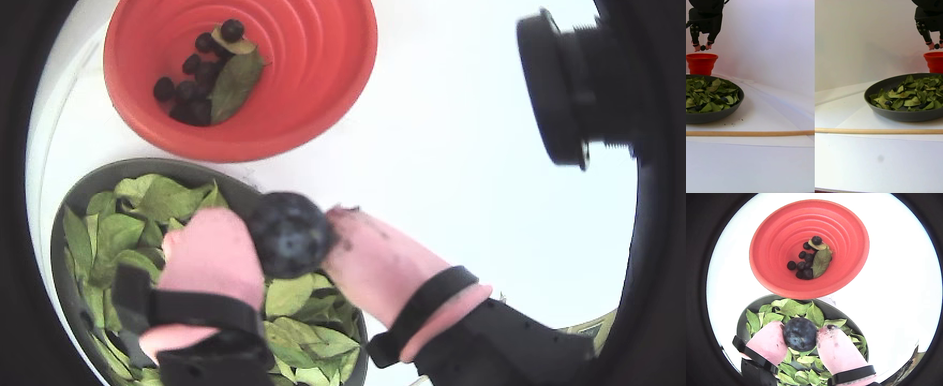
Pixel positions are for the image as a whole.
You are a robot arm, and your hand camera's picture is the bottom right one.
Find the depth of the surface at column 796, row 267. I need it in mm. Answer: 195 mm
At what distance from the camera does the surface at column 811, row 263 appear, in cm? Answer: 18.6 cm
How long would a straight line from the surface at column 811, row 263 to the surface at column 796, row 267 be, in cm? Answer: 2.2 cm
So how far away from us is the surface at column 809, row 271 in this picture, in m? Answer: 0.183 m
